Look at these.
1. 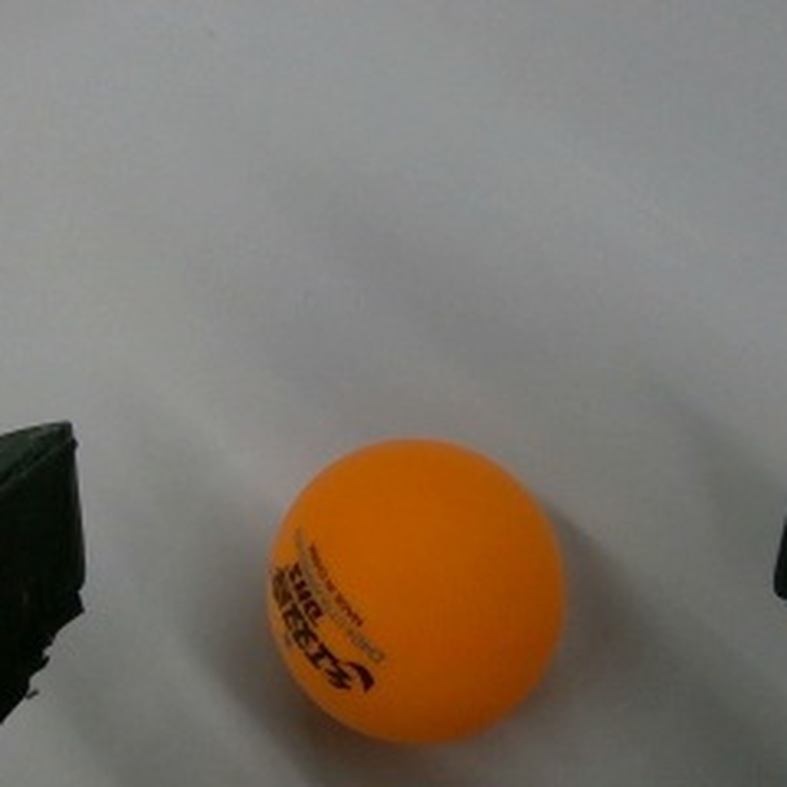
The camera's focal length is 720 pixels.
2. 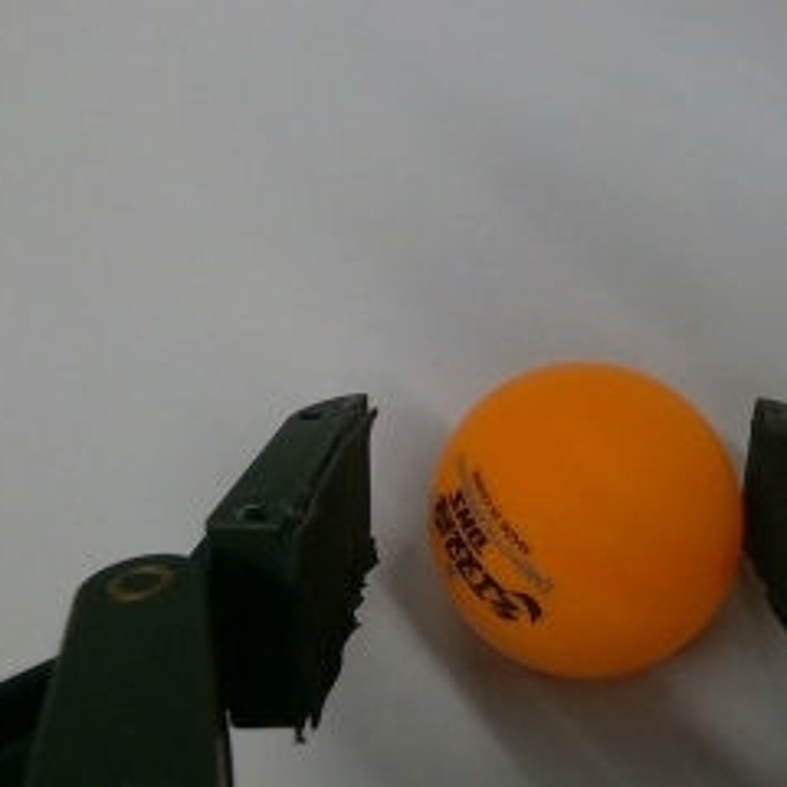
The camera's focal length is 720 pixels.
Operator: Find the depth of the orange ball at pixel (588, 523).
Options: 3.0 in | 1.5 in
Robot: 3.0 in
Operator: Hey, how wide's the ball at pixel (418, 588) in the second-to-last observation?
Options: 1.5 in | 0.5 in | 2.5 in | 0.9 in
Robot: 1.5 in
